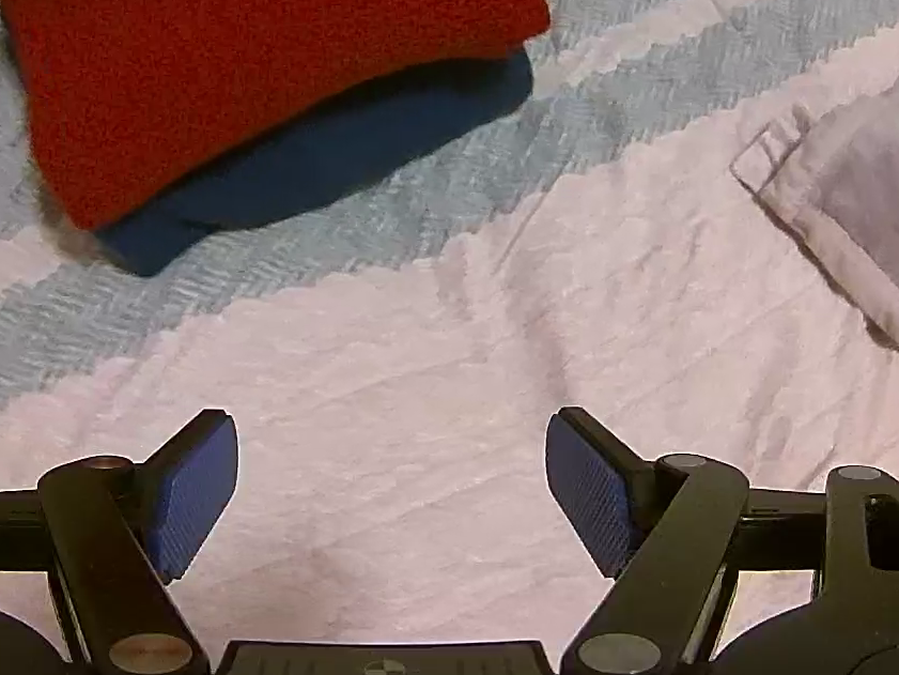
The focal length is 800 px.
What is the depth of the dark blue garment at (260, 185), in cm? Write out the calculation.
Physical size ≈ 27.5 cm
Edges: (115, 258), (525, 53)
Apparent size = √((525 − 115)² + (258 − 53)²) = 458 px
Distance = focal length × physical size ÷ apparent size = 800 × 27.5 ÷ 458 = 48.0 cm
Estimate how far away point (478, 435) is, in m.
0.397
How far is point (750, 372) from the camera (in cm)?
40.9
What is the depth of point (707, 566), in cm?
7.0
